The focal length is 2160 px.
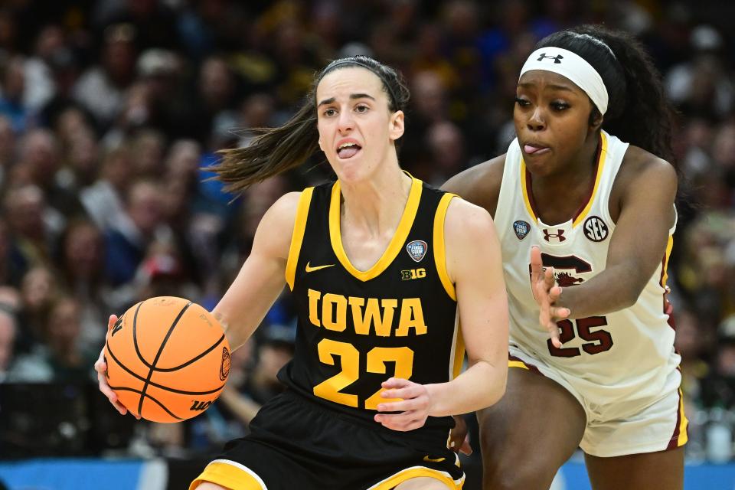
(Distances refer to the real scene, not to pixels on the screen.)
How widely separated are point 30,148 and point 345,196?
965cm

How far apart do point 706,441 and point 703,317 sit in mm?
4185

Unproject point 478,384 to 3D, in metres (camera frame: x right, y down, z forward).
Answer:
(0.35, 0.45, 6.93)

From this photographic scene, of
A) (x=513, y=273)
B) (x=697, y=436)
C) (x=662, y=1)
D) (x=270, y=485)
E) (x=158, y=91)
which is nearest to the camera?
(x=270, y=485)

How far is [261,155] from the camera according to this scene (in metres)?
8.41

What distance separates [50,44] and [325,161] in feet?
37.6

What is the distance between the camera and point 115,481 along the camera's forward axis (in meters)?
11.2

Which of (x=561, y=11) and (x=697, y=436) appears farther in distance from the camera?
(x=561, y=11)

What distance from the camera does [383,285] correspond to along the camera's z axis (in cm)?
720

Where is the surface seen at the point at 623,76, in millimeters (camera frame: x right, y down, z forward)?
(981, -644, 8281)

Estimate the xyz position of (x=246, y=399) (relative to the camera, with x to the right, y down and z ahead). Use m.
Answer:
(-0.74, 0.95, 13.30)

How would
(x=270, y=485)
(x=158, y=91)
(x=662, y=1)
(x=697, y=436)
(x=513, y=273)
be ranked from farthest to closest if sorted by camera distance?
1. (x=662, y=1)
2. (x=158, y=91)
3. (x=697, y=436)
4. (x=513, y=273)
5. (x=270, y=485)

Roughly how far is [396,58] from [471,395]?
1420 cm

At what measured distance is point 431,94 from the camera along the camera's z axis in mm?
19766

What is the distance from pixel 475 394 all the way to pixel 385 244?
0.74 m

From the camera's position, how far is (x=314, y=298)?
737cm

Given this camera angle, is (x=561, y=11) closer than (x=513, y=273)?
No

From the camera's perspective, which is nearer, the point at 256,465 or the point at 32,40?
the point at 256,465

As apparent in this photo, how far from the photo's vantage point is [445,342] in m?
7.30

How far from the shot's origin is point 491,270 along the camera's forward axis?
7.14 m

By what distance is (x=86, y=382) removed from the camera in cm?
1230

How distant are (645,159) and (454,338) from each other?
3.77 ft

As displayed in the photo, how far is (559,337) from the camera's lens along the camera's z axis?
8.07m
